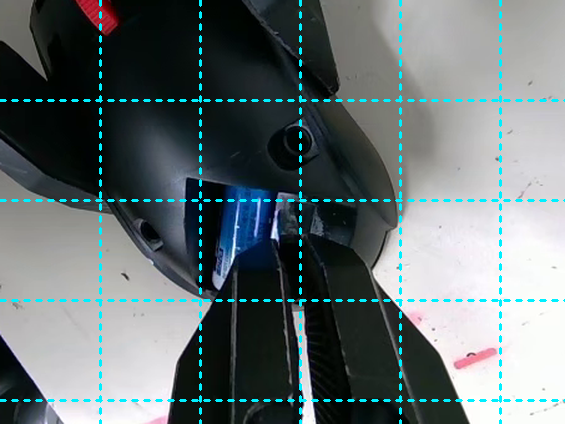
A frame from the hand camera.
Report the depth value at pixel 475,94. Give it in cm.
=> 11.4 cm
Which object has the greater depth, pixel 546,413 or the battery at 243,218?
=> pixel 546,413
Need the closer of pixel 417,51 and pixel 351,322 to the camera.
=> pixel 351,322
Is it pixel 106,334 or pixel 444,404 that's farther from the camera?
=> pixel 106,334
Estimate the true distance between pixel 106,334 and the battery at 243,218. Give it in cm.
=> 7.6 cm
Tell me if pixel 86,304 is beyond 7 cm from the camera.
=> yes
